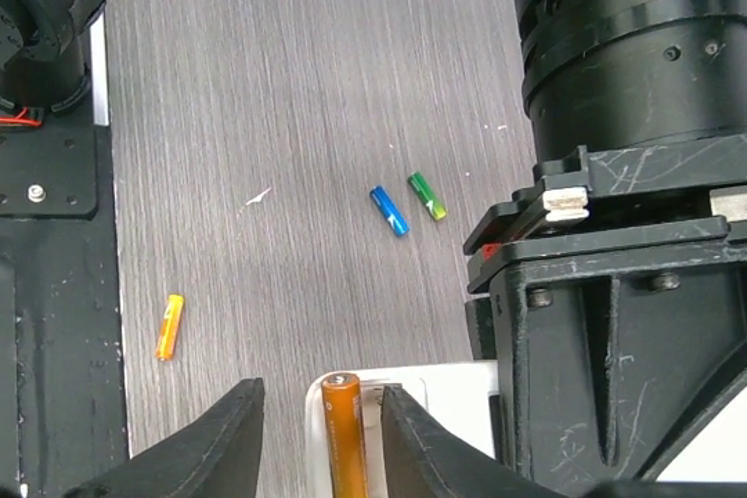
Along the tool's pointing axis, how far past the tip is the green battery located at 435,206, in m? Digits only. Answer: 0.273
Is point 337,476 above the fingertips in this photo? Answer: No.
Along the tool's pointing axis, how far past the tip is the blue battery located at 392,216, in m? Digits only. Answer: 0.255
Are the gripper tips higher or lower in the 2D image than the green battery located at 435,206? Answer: Lower.
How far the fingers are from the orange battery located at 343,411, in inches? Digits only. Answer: 0.4
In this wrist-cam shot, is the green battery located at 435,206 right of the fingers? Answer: Yes.
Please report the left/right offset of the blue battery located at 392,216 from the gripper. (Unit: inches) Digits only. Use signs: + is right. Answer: 1.9
